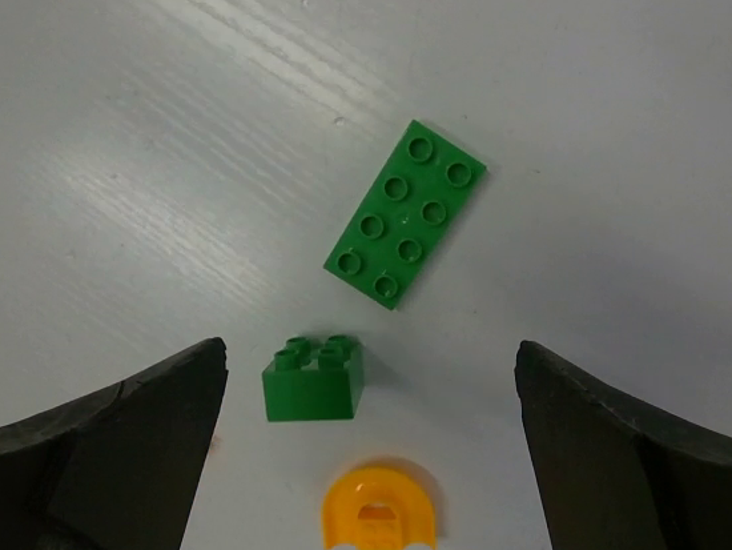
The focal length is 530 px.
**How far does the orange arch at (379, 509) lie from the point of view of this shot, in centimetres?**
21.8 cm

**If I drew a straight line from point (230, 225) to the small green brick at (313, 380), how long would it be, in centimetres?**
7.0 cm

**Estimate the distance between the camera and the small green brick at (313, 380). In centimetres, please.**
18.2 cm

**Now find how far the flat green plate at (406, 216) is from point (313, 361). In centimetres, please.**
6.5 cm

**How far into the scene is the flat green plate at (406, 216), counting from the camera, in centimetres?**
19.1 cm

**What's the distance from my viewpoint to point (125, 221), in centimetres?**
21.2 cm

**Is point (410, 478) located more distant from the camera compared to point (720, 9)? Write 1 for yes and 0 for no.**
1

